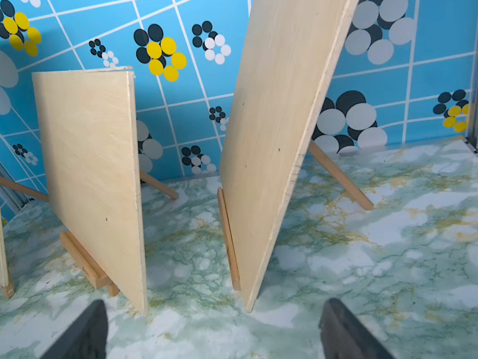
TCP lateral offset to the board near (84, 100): left by 0.176 m
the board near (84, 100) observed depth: 0.402 m
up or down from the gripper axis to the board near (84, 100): down
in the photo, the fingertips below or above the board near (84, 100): below
